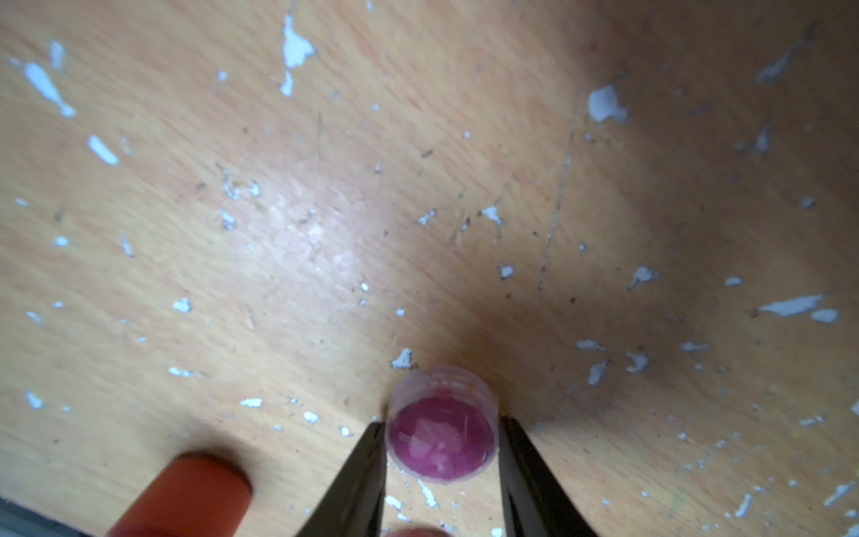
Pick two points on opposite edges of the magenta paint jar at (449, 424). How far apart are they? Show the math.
Real size: about 3.1 cm
Edge pixels: (388, 424), (497, 424)
Size in the image = 497 - 388 = 109 px
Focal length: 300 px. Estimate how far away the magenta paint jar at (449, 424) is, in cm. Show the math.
Distance from the camera = focal length * real size / size in the image = 300 * 3.1 / 109 = 8.5 cm
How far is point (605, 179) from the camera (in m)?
0.070
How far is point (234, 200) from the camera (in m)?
0.076
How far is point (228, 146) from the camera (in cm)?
7.1
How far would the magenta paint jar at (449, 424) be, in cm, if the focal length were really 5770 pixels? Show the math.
Distance from the camera = focal length * real size / size in the image = 5770 * 3.1 / 109 = 164.1 cm
